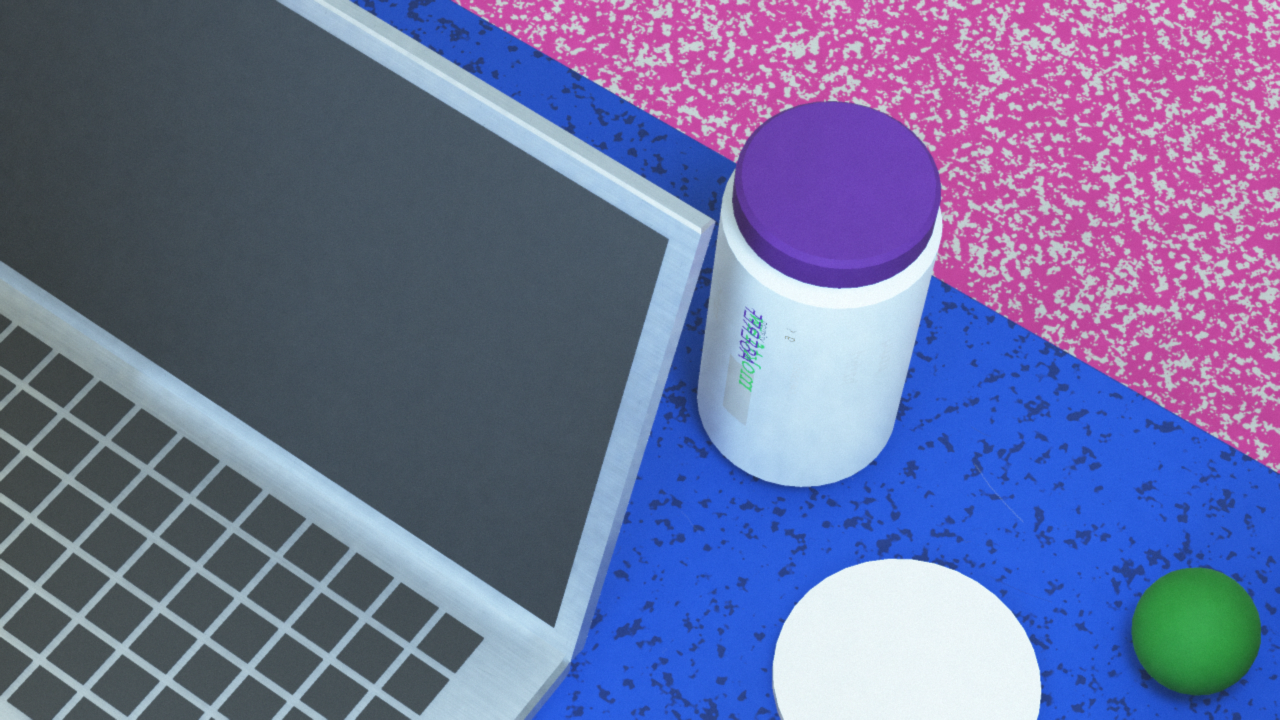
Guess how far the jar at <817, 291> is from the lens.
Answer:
872 millimetres
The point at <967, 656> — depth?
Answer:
939 millimetres
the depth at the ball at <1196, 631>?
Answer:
908 millimetres
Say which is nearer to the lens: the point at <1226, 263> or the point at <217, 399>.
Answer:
the point at <217, 399>
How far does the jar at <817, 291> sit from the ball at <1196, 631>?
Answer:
172 millimetres
